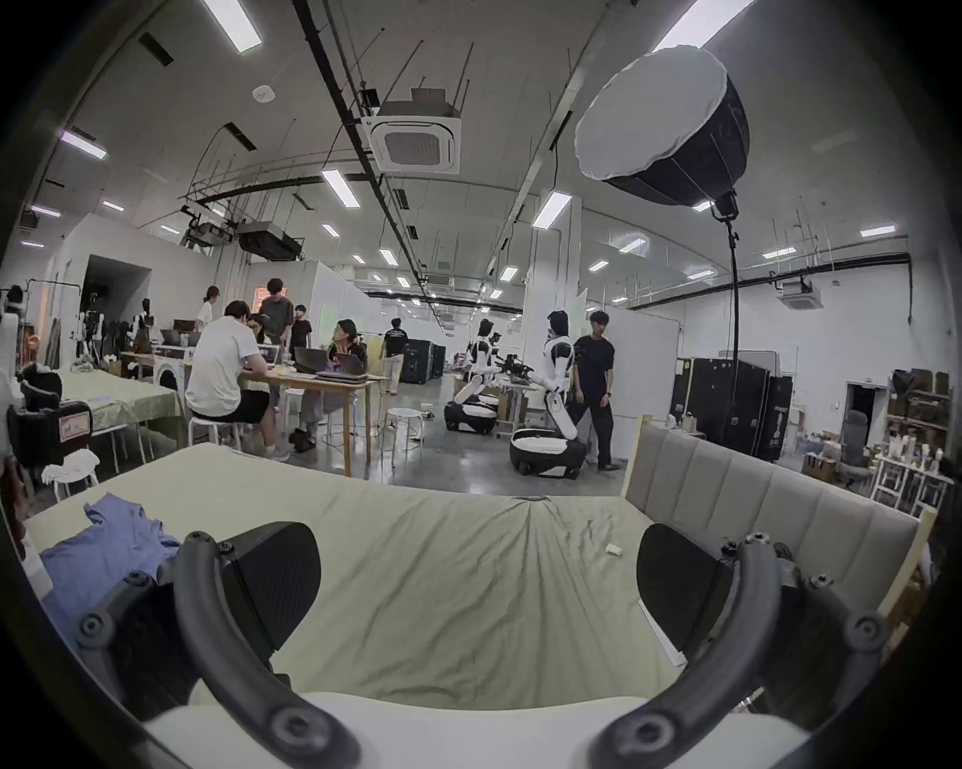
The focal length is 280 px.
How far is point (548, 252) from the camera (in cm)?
569.4
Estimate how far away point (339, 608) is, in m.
0.407
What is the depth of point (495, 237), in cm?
723.1
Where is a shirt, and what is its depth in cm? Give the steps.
Location: (592, 353)
Endpoints: (589, 397), (595, 339)
Span in pixels = √((595 − 589)² + (397 − 339)²) = 58 px
Real span ≈ 60.8 cm
Depth = focal length × real span ÷ span in pixels = 280 × 60.8 ÷ 58 = 293.5 cm
